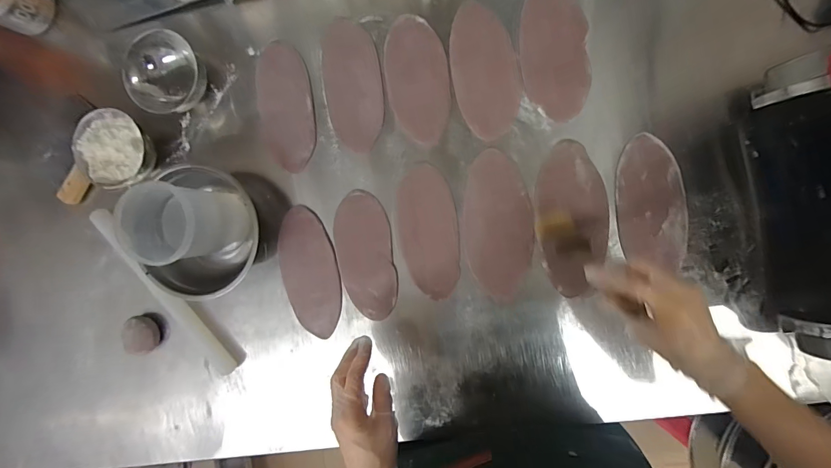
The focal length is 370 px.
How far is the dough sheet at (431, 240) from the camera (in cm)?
52.7
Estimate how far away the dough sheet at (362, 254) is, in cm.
53.7
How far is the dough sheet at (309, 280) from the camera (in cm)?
55.0
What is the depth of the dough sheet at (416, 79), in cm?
50.6
